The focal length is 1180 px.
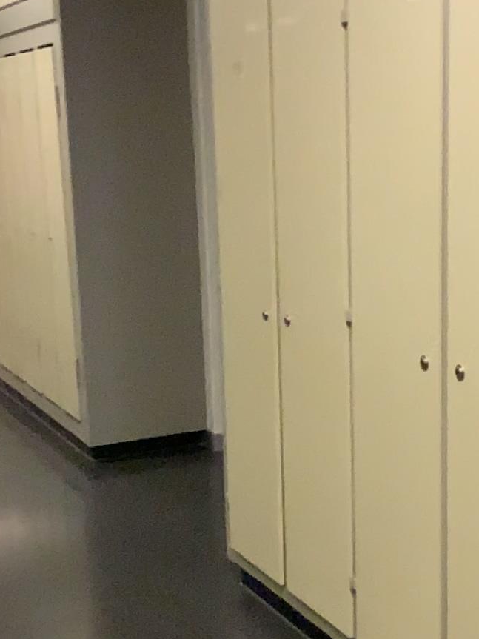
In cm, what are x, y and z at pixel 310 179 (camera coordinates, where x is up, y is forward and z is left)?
(34, 292, -18)

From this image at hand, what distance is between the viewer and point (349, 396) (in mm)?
2836

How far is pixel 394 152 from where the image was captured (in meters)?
2.54

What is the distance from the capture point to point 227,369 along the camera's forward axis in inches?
133

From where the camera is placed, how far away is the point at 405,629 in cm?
270

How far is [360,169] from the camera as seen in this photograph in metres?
2.69

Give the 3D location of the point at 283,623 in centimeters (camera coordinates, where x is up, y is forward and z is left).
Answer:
(-89, 341, -13)

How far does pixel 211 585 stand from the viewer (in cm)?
372

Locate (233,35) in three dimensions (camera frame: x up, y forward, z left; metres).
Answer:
(0.75, 3.16, 0.01)

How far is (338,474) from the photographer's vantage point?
293 centimetres

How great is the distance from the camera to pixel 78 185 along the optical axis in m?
4.95

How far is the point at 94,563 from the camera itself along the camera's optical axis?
3.93 meters
